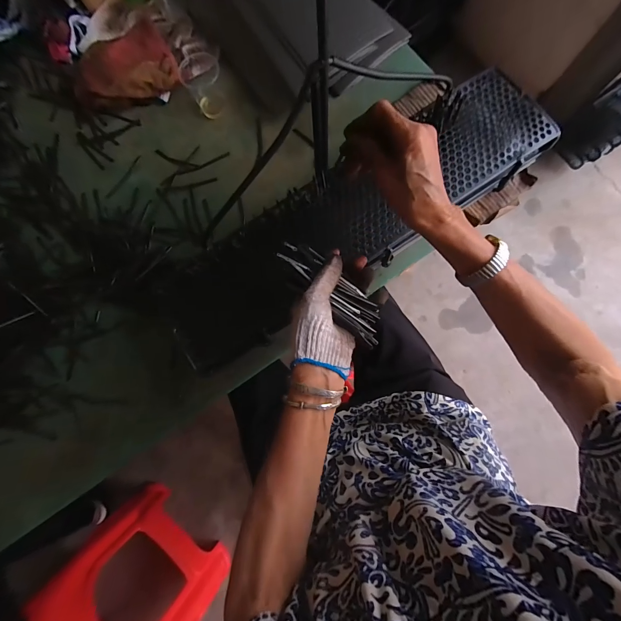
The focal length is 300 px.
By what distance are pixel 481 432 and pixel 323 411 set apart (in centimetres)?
26.8

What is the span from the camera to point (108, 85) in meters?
0.53

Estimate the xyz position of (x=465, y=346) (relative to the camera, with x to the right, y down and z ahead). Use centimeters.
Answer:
(54.1, 12.6, 104.4)

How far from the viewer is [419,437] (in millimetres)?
405

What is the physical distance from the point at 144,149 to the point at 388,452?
64.1 cm

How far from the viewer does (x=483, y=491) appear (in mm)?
263

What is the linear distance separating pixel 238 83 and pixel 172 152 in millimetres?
180

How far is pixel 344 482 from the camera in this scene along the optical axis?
377mm

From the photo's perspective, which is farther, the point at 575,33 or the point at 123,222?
the point at 575,33

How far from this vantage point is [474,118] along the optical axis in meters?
0.42

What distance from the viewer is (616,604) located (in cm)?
14.9

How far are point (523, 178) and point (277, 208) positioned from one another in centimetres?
41.0

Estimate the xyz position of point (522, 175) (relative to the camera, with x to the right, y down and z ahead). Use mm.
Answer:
(348, -221, 490)

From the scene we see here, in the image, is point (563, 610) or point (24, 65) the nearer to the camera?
point (563, 610)

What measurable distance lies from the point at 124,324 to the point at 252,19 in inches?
21.44

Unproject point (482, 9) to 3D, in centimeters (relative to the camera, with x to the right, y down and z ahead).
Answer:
(59.3, -103.6, 102.8)

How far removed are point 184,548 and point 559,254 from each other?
1.61 meters

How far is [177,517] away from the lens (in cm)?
100.8

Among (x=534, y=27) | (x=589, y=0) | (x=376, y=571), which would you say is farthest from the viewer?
(x=534, y=27)

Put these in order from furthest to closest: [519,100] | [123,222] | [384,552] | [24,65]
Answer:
[24,65], [123,222], [519,100], [384,552]

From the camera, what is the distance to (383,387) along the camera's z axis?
0.53m

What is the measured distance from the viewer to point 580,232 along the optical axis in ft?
3.81

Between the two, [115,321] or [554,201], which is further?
[554,201]
